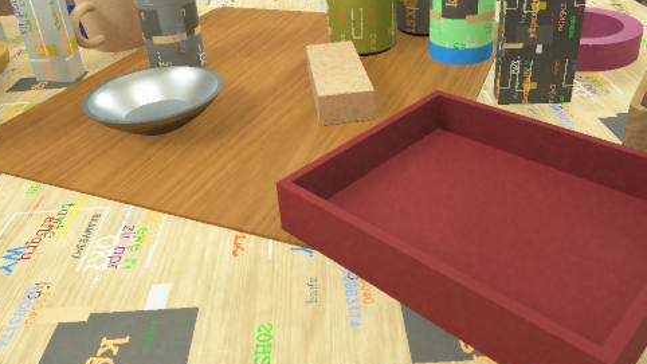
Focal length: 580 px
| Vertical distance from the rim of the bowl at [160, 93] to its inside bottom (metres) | 0.02 |
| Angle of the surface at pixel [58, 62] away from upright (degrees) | 1 |
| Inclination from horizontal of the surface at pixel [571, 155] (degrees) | 90 |
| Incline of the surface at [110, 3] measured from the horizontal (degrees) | 89 |
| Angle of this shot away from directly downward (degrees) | 56 |
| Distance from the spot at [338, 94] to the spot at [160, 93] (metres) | 0.16 |
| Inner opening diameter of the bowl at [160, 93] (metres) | 0.10 |
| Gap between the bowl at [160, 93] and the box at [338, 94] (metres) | 0.07 |
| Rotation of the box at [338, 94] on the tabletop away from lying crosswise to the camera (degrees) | 84 |
